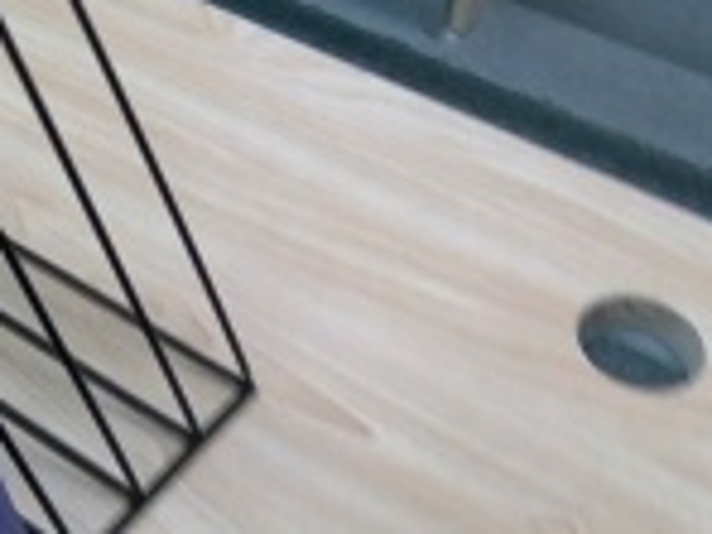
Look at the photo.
- From the camera's point of view, which is nearer: the spot at pixel [709, 204] or the spot at pixel [36, 247]?
(A) the spot at pixel [36, 247]
(B) the spot at pixel [709, 204]
- A
- From the camera's point of view, which is nearer: the spot at pixel [517, 233] or the spot at pixel [507, 387]?
(A) the spot at pixel [507, 387]
(B) the spot at pixel [517, 233]
- A
- From the camera's point of view, which is nearer: the spot at pixel [127, 387] or the spot at pixel [113, 228]?
(A) the spot at pixel [113, 228]
(B) the spot at pixel [127, 387]
- B
- Estimate depth: the spot at pixel [454, 315].
(A) 42.3 cm
(B) 18.6 cm
(C) 28.0 cm
(D) 63.9 cm
- A
- Judging from the image, how far is the spot at pixel [517, 233] from the spot at pixel [113, 228]?
(A) 34.3 cm
(B) 17.1 cm
- B
- Find the real distance, not the image one, between the spot at pixel [127, 387] and the spot at pixel [709, 204].
(A) 232.4 cm
(B) 117.3 cm
- B
- Estimate how far the spot at pixel [36, 247] lies from the spot at pixel [507, 387] in the physical scene.
(A) 19.7 cm
(B) 38.7 cm
- A
